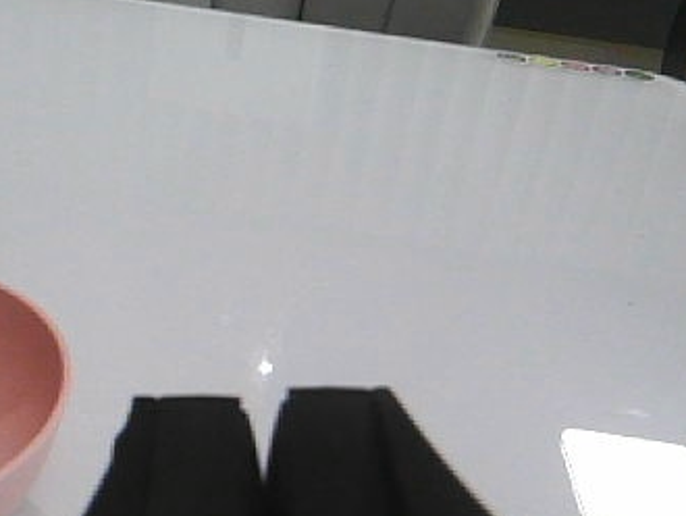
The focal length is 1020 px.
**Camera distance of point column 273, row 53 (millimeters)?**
The depth is 816 millimeters.

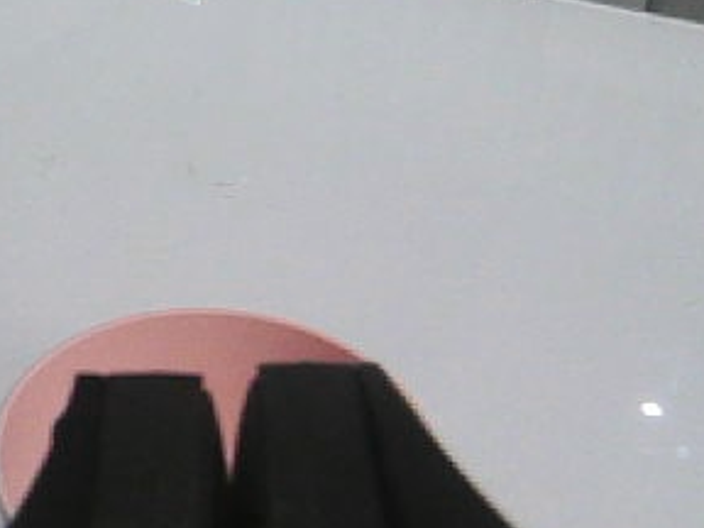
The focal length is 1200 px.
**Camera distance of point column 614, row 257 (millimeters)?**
The depth is 607 millimeters.

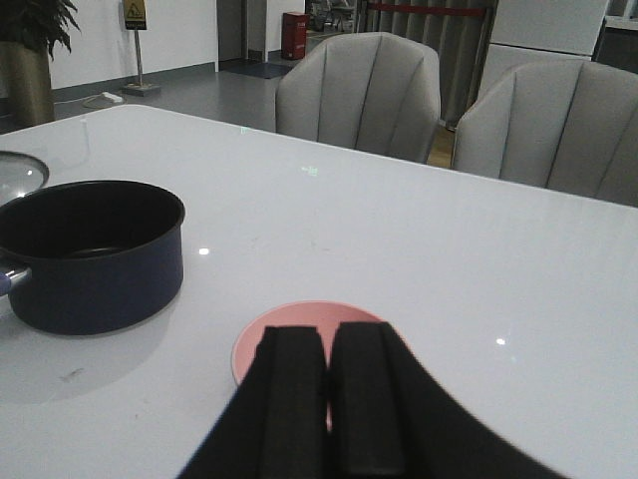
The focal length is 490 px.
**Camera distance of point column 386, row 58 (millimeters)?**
The depth is 1404 millimeters.

